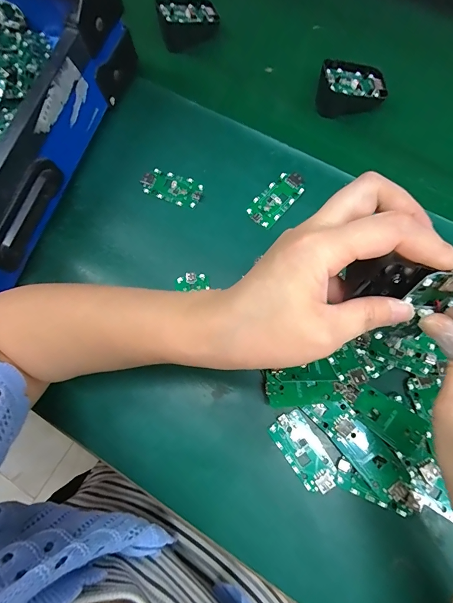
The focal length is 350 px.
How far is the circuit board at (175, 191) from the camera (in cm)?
35.3
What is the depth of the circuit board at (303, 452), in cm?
28.1
